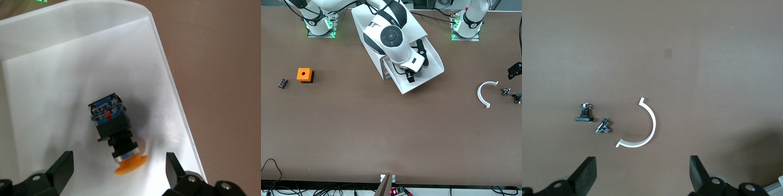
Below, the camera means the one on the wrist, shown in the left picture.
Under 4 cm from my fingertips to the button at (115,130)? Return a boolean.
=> true
